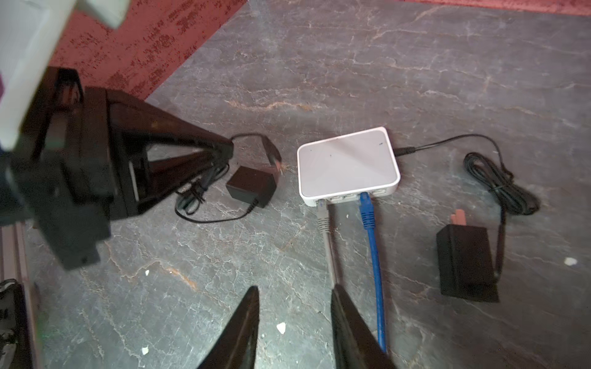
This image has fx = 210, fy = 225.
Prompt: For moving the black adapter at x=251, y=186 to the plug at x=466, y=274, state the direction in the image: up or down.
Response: Down.

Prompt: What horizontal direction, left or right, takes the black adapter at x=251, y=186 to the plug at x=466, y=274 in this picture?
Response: Right.

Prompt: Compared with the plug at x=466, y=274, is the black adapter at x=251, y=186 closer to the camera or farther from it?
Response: Farther.

